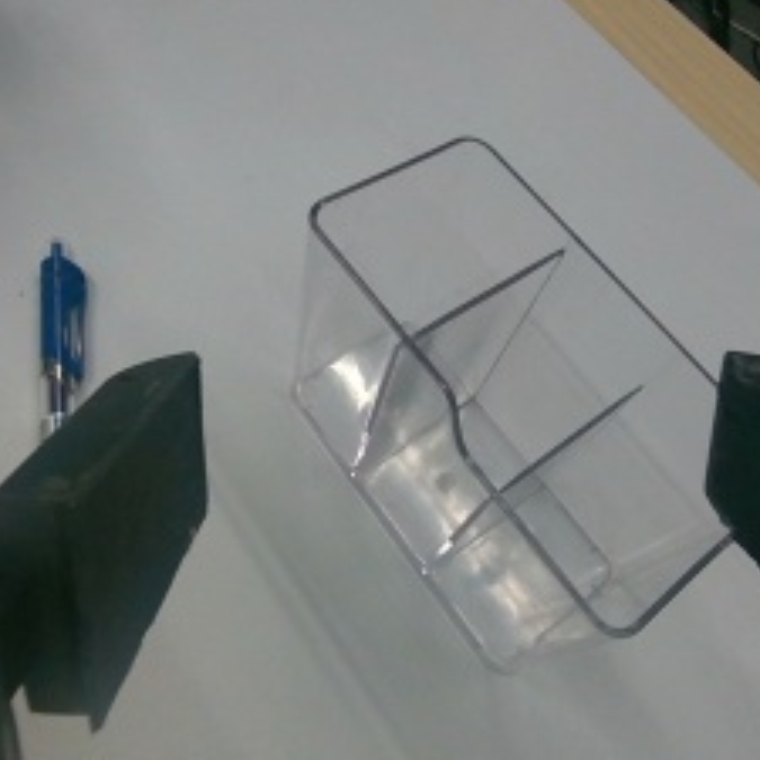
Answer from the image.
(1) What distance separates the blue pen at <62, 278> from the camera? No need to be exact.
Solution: I'd estimate 27 centimeters.
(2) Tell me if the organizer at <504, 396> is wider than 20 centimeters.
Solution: No
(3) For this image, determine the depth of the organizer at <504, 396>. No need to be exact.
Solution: 28 centimeters or so.
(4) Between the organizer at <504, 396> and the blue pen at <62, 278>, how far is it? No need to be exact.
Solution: That's roughly 17 centimeters.
